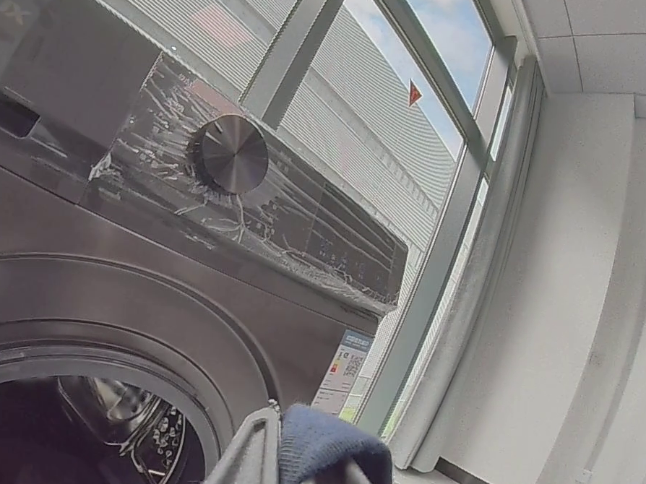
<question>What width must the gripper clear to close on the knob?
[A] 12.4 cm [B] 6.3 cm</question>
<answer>B</answer>
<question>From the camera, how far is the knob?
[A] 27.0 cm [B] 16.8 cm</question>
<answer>A</answer>
